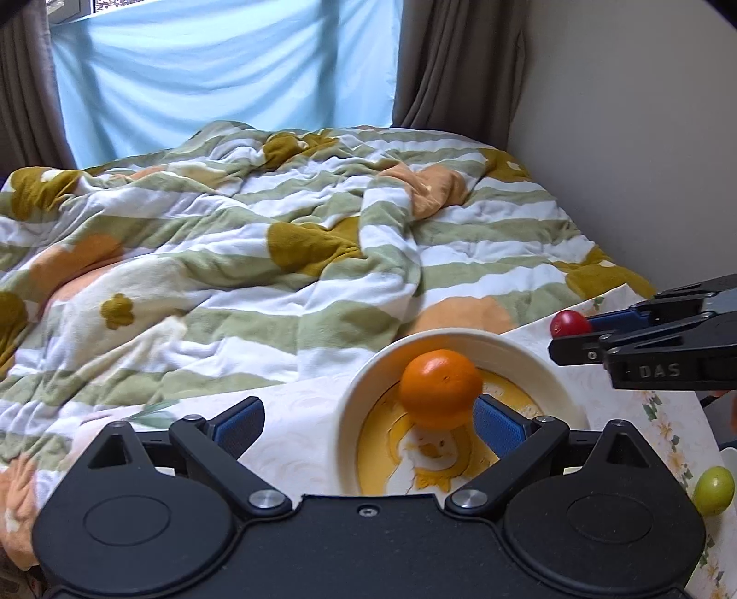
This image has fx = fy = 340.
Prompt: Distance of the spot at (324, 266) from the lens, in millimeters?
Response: about 576 millimeters

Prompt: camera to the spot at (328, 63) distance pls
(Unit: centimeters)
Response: about 101.0 centimeters

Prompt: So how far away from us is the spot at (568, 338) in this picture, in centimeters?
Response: about 18.6 centimeters

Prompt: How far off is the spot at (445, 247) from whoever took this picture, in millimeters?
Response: about 693 millimeters

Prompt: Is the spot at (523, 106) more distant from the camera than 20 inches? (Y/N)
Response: Y

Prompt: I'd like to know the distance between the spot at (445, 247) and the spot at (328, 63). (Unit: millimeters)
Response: about 920 millimeters

